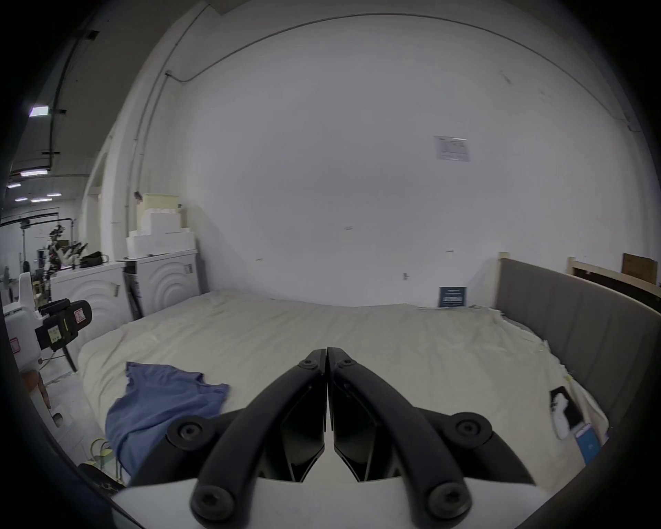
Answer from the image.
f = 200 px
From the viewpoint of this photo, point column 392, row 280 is 1134 millimetres away.
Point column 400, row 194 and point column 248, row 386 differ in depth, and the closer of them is point column 248, row 386.
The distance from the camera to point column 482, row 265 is 967 millimetres.
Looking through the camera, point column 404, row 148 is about 994 millimetres away.
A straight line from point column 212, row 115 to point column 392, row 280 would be 2156 millimetres long.
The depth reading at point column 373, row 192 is 1089 millimetres.
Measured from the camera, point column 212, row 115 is 1295 millimetres away.
